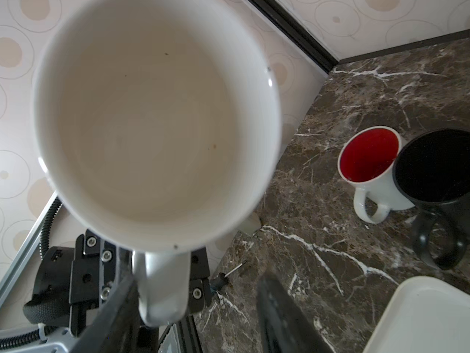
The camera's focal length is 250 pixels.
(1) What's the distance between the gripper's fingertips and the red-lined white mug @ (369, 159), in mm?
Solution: The fingertips are 389 mm from the red-lined white mug @ (369, 159).
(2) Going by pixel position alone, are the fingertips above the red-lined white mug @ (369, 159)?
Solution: No.
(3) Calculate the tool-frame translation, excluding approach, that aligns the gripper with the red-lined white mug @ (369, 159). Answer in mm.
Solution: Aligning the claw with the red-lined white mug @ (369, 159) in the gripper's frame takes 265 mm right and 102 mm down.
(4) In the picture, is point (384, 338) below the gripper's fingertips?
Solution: Yes.
